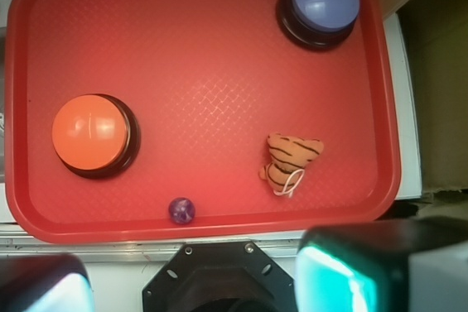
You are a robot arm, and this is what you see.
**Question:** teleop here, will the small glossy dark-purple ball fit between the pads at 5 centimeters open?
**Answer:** yep

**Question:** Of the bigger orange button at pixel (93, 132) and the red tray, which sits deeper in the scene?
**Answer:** the red tray

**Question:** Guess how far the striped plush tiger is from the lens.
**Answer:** 25.0 centimeters

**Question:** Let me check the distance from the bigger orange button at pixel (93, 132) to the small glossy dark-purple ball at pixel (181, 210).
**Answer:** 10.8 centimeters

